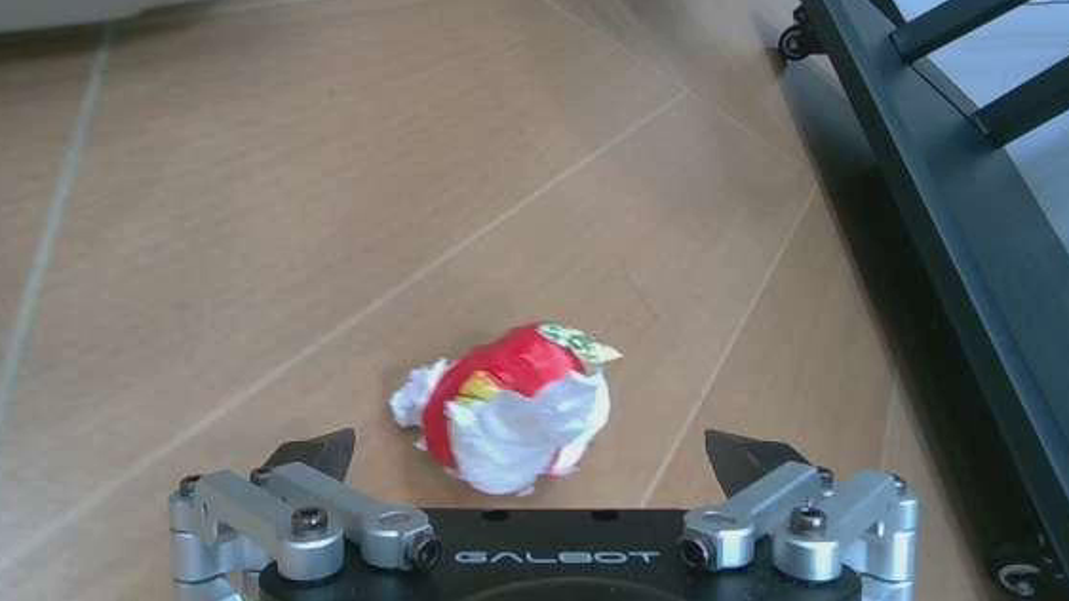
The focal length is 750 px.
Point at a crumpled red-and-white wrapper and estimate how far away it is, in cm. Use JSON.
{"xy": [508, 407], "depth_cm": 23.6}
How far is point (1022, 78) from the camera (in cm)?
101.2
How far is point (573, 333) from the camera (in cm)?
27.7
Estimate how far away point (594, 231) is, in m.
0.423
